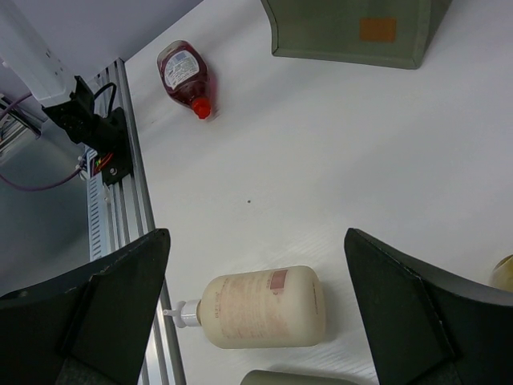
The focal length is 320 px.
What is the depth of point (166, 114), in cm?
62.0
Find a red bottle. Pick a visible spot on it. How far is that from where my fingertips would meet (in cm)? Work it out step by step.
Where the fingertips would meet: at (255, 236), depth ≈ 14.9 cm
Red bottle: at (184, 71), depth ≈ 56.8 cm
Ahead = object depth - fingertip depth = 56.8 - 14.9 = 41.9 cm
Right of the fingertips ≈ -13.4 cm
Down from the fingertips ≈ -24.5 cm
Straight-line distance = √(ahead² + right² + down²) = √(41.9² + (-13.4)² + (-24.5)²) = 50.4 cm
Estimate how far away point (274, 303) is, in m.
0.288
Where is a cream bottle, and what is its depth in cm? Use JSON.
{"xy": [269, 308], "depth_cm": 28.8}
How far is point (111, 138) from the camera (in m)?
0.611
